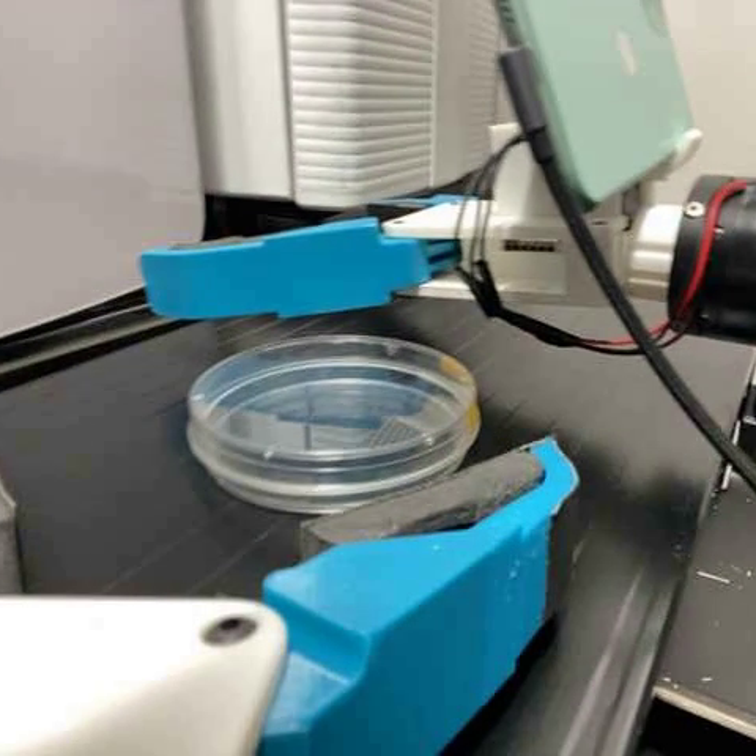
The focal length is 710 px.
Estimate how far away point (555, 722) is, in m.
0.135
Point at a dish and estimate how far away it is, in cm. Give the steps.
Location: (337, 416)
Opposite edges: (188, 424), (479, 424)
Size in the image = 479 - 188 = 291 px
True size ≈ 8.7 cm
Distance = focal length × true size / size in the image = 710 × 8.7 / 291 = 21.2 cm
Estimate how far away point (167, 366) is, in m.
0.290
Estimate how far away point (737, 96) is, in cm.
60.9
